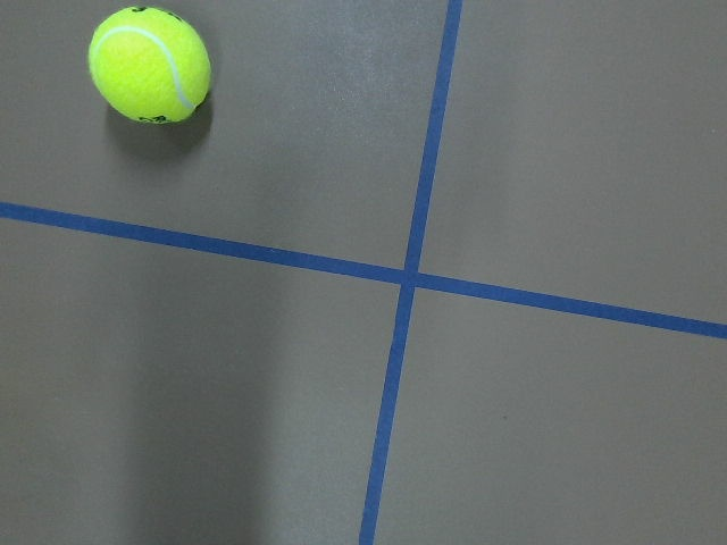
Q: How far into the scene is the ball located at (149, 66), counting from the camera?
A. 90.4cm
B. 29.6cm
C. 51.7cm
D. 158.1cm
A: B
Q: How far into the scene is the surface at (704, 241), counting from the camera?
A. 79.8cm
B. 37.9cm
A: B
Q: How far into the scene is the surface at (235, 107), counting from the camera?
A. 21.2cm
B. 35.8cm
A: B
